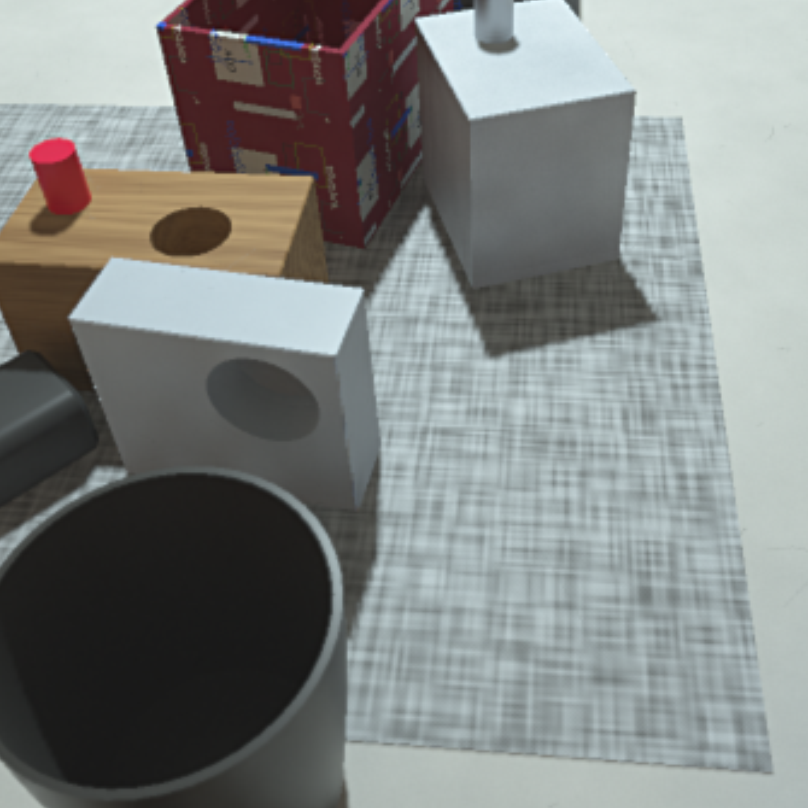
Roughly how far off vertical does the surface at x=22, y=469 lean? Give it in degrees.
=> 0
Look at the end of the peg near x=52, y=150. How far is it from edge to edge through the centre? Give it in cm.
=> 1.4
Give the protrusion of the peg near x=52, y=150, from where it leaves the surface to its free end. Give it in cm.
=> 2.0
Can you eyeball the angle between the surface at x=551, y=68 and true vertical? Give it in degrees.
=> 90
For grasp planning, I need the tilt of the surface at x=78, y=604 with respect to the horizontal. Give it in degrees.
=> 85
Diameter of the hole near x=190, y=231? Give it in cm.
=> 2.5
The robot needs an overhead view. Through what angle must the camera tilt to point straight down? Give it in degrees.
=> 43
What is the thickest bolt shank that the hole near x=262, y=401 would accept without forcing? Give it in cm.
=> 3.3
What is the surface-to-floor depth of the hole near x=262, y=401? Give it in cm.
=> 1.8
